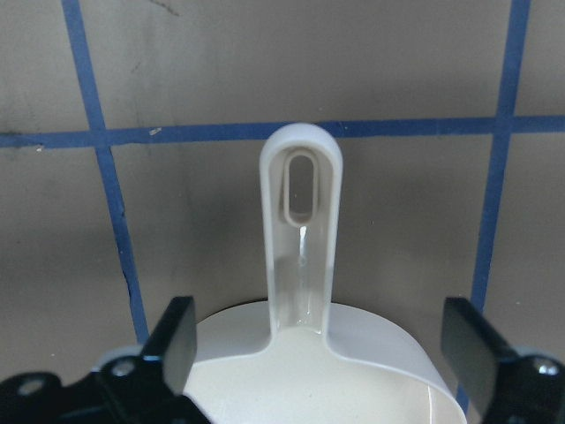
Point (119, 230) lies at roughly 27 cm from the camera.
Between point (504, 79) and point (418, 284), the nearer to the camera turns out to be point (504, 79).
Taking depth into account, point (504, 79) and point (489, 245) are 10 cm apart.
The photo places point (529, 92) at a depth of 23 cm.
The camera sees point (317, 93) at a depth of 24 cm.
